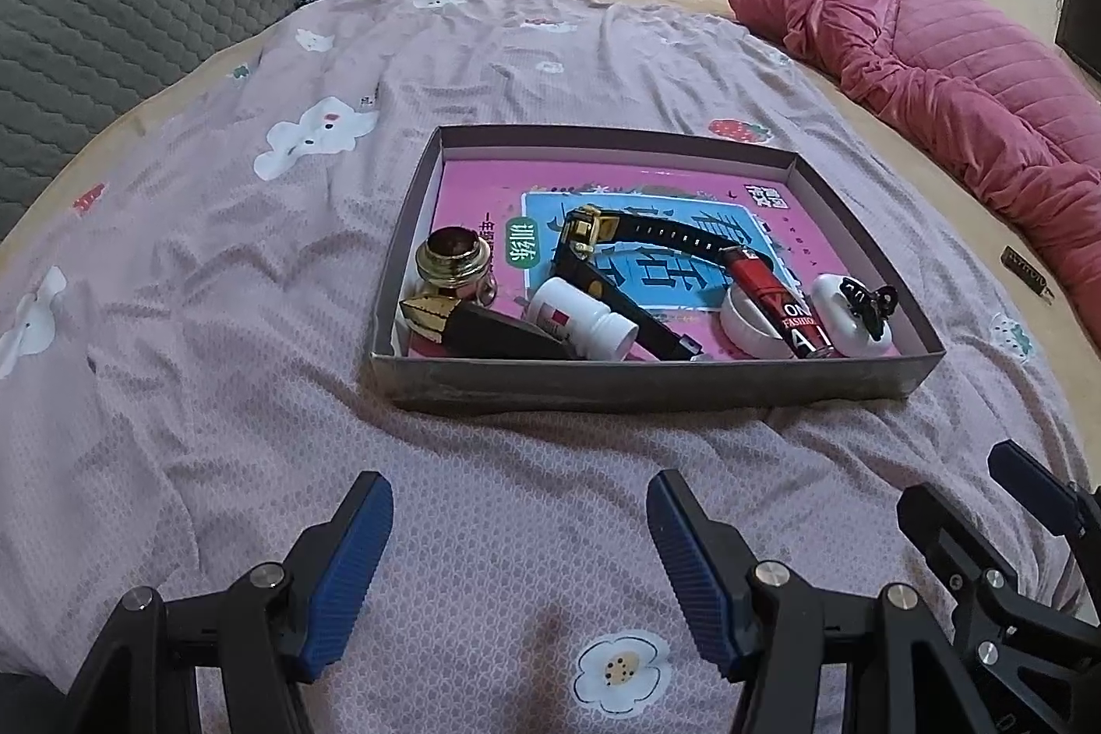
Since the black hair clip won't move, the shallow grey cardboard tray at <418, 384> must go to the right in the image to meet it.
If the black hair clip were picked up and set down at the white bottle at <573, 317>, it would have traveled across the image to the left.
